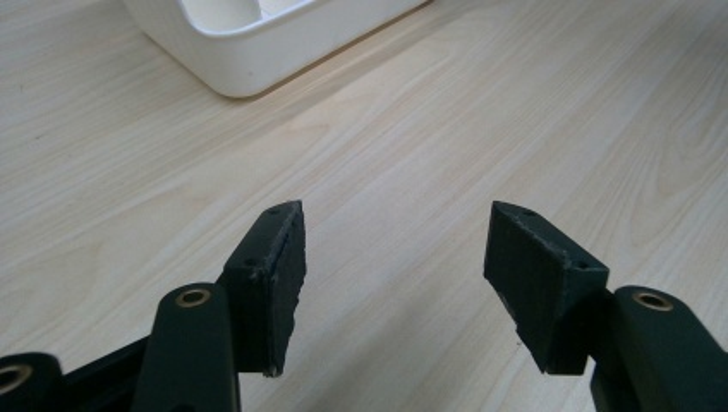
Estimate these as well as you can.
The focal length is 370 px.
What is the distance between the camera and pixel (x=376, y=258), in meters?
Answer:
Looks like 0.178 meters.
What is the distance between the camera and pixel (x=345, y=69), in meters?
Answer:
Looks like 0.257 meters.
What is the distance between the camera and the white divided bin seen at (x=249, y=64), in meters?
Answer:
Looks like 0.209 meters.
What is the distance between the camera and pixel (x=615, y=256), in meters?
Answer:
Looks like 0.182 meters.
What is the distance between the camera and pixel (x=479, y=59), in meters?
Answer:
Looks like 0.270 meters.
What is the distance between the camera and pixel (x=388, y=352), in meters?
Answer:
Looks like 0.154 meters.
